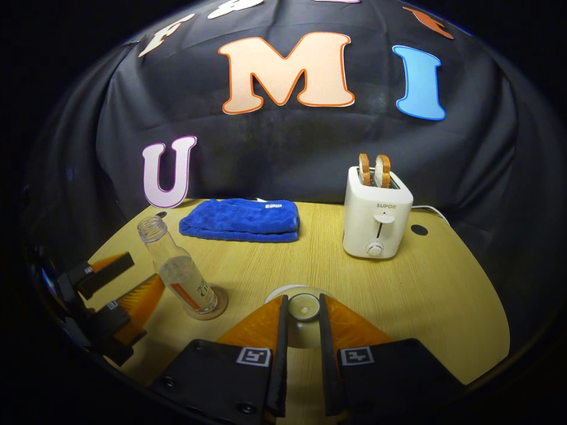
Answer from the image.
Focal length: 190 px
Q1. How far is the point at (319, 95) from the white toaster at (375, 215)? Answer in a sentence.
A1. The direct distance between the point at (319, 95) and the white toaster at (375, 215) works out to 40.9 cm.

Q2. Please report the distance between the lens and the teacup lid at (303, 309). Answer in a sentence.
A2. The image puts the teacup lid at (303, 309) at a depth of 12.3 cm.

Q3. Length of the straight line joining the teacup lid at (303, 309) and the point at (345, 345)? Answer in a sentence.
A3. The distance separating the teacup lid at (303, 309) and the point at (345, 345) is roughly 5.6 cm.

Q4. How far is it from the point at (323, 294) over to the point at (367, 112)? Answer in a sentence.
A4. Taking depth into account, the point at (323, 294) and the point at (367, 112) are 53.4 cm apart.

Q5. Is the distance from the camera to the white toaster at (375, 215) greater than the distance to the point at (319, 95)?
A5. no

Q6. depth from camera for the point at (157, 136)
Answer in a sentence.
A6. In camera coordinates, the point at (157, 136) has a depth of 61.8 cm.

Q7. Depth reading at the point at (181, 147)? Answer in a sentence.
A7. The range from the camera to the point at (181, 147) is 61.7 cm.

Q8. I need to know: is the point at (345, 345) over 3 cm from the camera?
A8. yes

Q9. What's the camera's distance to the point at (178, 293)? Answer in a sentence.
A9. Along the camera's viewing axis, the point at (178, 293) is 21.7 cm out.

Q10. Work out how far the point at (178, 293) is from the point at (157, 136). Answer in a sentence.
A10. Taking depth into account, the point at (178, 293) and the point at (157, 136) are 75.1 cm apart.

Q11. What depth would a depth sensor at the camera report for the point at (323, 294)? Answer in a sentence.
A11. Along the camera's viewing axis, the point at (323, 294) is 13.4 cm out.

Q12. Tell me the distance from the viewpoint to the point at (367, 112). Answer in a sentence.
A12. The point at (367, 112) appears at a camera distance of 42.6 cm.

